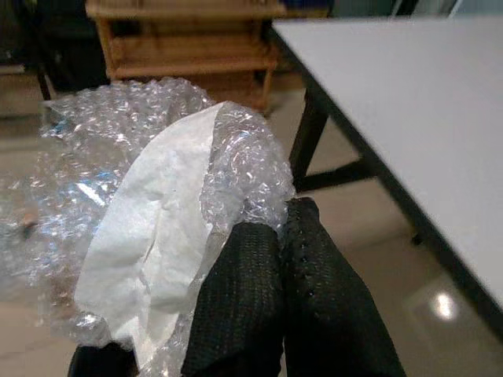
**Question:** how long is the white tissue-like sheet located at (x=142, y=262) actually, not in the image
Round it.
**Answer:** Probably 0.09 metres.

**Question:** What is the distance between the camera and the bubble wrap located at (x=248, y=188)? Round it.
**Answer:** Depth: 0.09 metres.

